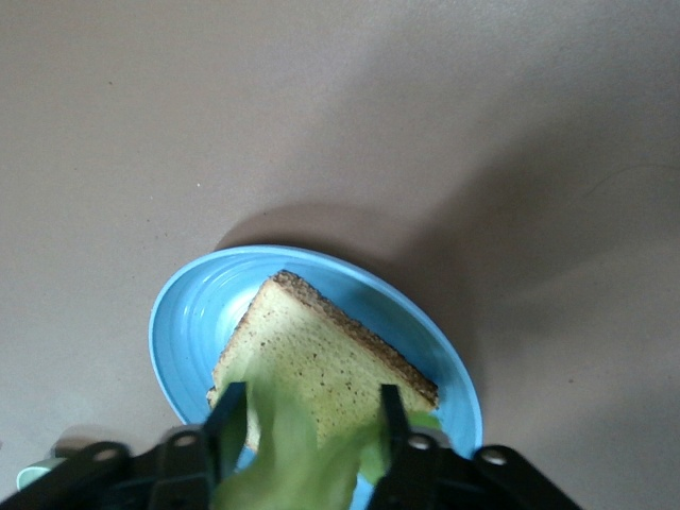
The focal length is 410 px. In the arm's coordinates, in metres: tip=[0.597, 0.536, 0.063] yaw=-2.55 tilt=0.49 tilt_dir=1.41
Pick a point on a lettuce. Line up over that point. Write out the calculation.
Lettuce: at (287, 457)
Spot straight below the gripper: (315, 406)
Offset right in the image ≈ -0.003 m
Offset up in the image ≈ -0.009 m
Image right, in the arm's axes = (cos(yaw), sin(yaw)) = (cos(-2.55), sin(-2.55)) = (-0.830, -0.558)
Image up, in the arm's axes = (-sin(yaw), cos(yaw)) = (0.558, -0.830)
Move = offset right × image right + offset up × image up = -0.003 × (-0.830, -0.558) + (-0.009) × (0.558, -0.830) = (-0.003, 0.009) m
Goal = tip + move = (0.597, 0.536) + (-0.003, 0.009) = (0.594, 0.545) m
Distance to move = √((-0.003)² + 0.009²) = 0.009 m
Lined up before the move (within 0.02 m)? 0.009 < 0.02, so yes
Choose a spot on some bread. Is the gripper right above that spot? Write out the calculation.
Bread: at (319, 356)
Spot straight below the gripper: (315, 406)
Offset right in the image ≈ -0.017 m
Offset up in the image ≈ -0.015 m, after correcting for the viewing angle (in raw pixels, the point is above the landing spot)
Image right, in the arm's axes = (cos(yaw), sin(yaw)) = (cos(-2.55), sin(-2.55)) = (-0.830, -0.558)
Image up, in the arm's axes = (-sin(yaw), cos(yaw)) = (0.558, -0.830)
Move = offset right × image right + offset up × image up = -0.017 × (-0.830, -0.558) + (-0.015) × (0.558, -0.830) = (0.006, 0.022) m
Goal = tip + move = (0.597, 0.536) + (0.006, 0.022) = (0.603, 0.558) m
Distance to move = √(0.006² + 0.022²) = 0.023 m
Lined up (within 0.02 m)? 0.023 ≥ 0.02, so no
